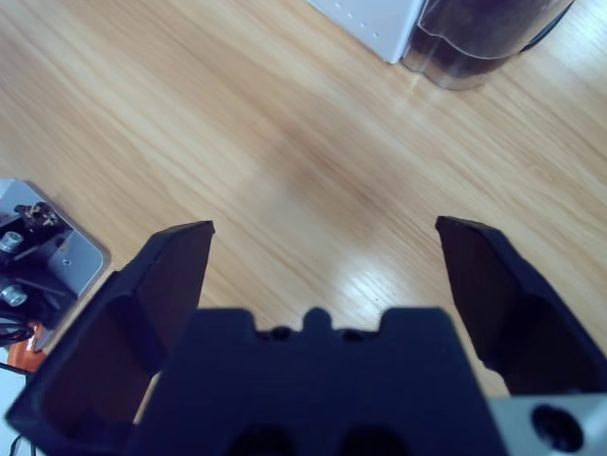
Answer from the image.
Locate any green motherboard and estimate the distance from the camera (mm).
I can't see the green motherboard here.
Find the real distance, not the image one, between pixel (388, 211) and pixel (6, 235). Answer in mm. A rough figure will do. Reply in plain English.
I'd say 293 mm.
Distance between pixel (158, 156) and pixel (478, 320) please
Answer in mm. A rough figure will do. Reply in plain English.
Around 260 mm, point to point.
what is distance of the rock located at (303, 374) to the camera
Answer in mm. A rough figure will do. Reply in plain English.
I don't see any rock in this image.
